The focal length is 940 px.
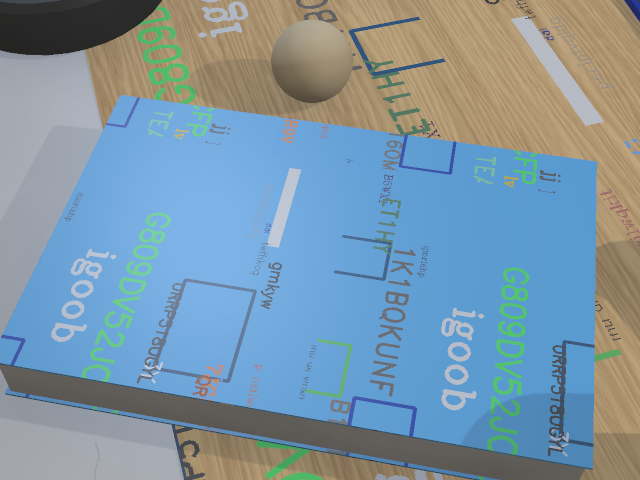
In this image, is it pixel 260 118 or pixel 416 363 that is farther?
pixel 260 118

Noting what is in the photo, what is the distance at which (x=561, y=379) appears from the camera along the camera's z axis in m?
0.367

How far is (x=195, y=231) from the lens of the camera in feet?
1.356

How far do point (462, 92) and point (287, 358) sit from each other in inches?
8.20

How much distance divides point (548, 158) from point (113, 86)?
23.4cm

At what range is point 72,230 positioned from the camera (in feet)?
1.356

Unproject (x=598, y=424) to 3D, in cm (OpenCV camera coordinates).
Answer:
(11.3, 7.5, 38.3)

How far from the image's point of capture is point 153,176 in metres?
0.434

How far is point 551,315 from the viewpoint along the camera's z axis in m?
0.386

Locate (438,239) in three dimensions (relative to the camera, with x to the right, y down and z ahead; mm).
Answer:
(52, 0, 411)

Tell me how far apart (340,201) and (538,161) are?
97mm

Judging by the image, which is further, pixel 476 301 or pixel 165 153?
pixel 165 153

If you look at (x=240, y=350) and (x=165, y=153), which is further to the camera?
(x=165, y=153)

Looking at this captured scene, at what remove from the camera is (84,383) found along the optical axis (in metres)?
0.372

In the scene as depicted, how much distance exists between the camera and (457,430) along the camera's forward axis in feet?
1.156

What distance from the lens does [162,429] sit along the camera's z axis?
0.381m

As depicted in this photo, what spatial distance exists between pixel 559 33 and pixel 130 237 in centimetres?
28.3

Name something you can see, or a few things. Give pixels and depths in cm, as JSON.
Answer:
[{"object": "ball", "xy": [312, 61], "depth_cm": 47.2}]
